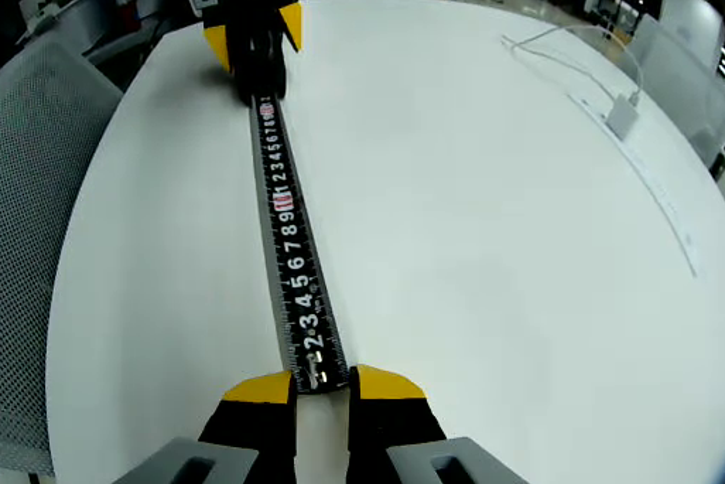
Does the black tape measure have a width larger than 6.4cm? -> no
